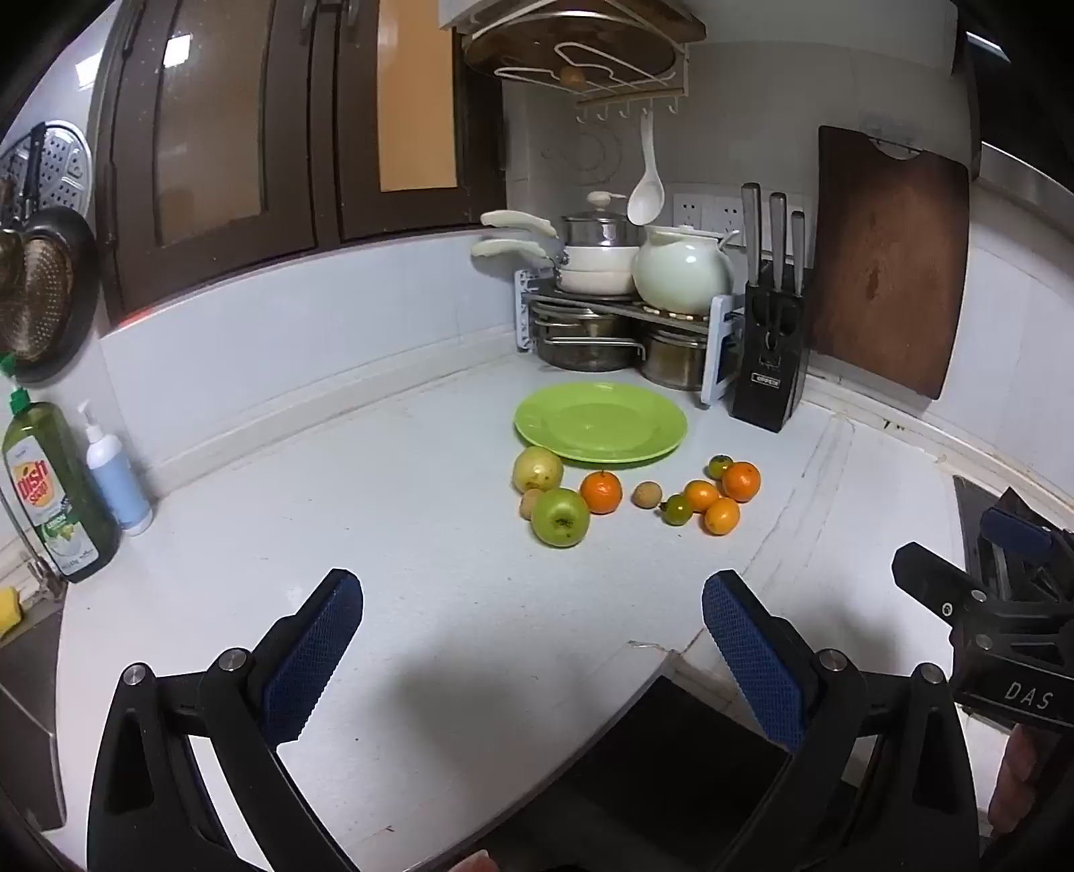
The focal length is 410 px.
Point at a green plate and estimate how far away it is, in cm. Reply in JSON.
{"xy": [591, 422], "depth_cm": 54.1}
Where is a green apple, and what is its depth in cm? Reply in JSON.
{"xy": [561, 513], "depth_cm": 33.4}
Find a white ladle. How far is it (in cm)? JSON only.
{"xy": [646, 201], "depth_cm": 58.1}
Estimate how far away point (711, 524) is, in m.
0.346
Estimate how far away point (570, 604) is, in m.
0.299
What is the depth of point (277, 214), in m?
0.466
